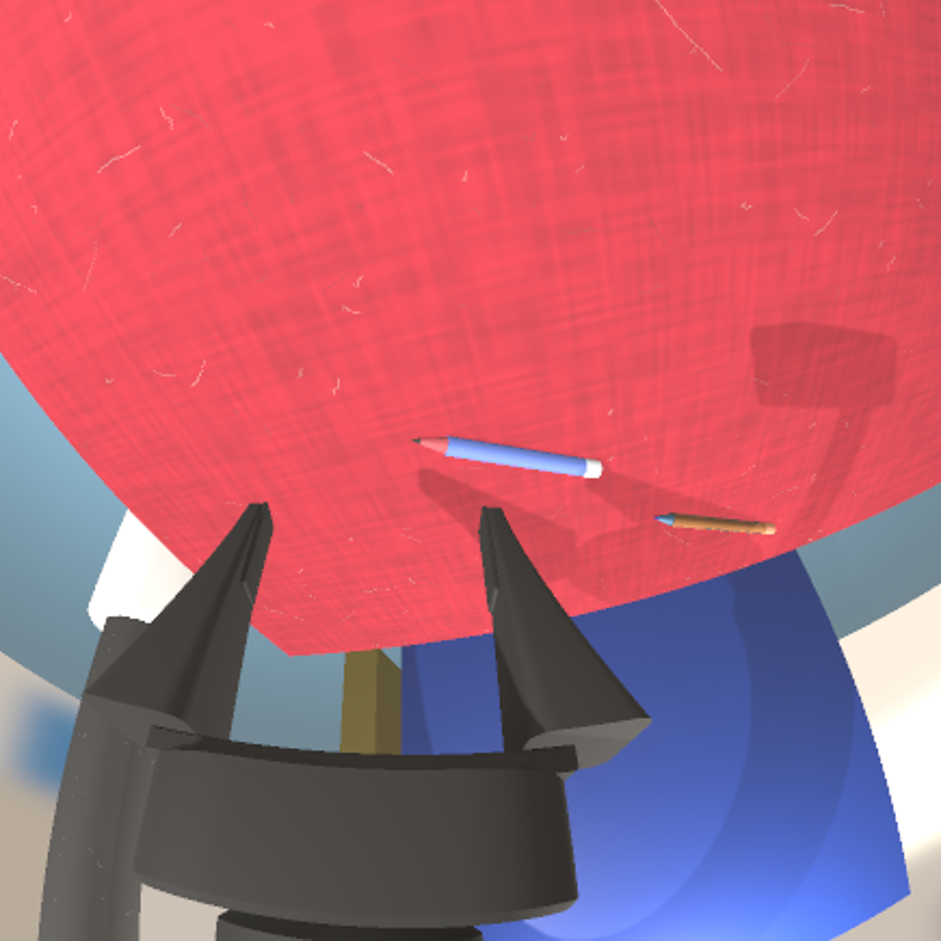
**Given the gripper's current pointing direction, how far ahead of the fingertips is the pen at [511, 455]? Answer in cm. Answer in JSON.**
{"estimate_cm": 5.6}

**How far are you from the pen at [717, 524]? Measure from the fingertips. Answer in cm. Answer in JSON.**
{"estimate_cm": 21.5}

**Which direction, left or right, aligns the end effector with pixel [94, 323]? Answer in JSON.**
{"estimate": "left"}

**Looking at the image, is the pen at [511, 455] situated on the gripper's left or right? Answer in JSON.**
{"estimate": "right"}

**Sideways adjustment for pixel [747, 68]? Answer in cm. Answer in JSON. Count right as positive.**
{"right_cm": 11.9}

